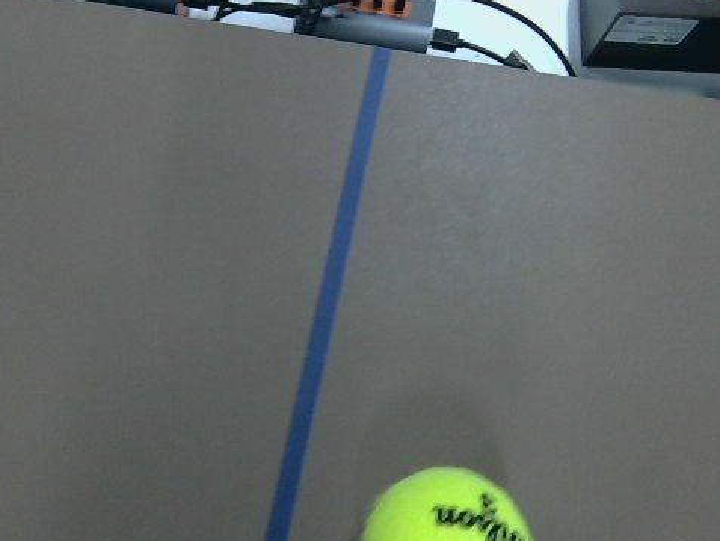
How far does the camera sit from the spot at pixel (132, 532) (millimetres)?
About 324 mm.

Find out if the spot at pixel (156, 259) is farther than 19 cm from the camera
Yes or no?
yes

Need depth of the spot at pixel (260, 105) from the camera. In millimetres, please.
The spot at pixel (260, 105) sits about 371 mm away.

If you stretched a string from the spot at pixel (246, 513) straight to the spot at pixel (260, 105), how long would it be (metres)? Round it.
Roughly 0.21 m.

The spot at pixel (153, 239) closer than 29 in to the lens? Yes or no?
yes

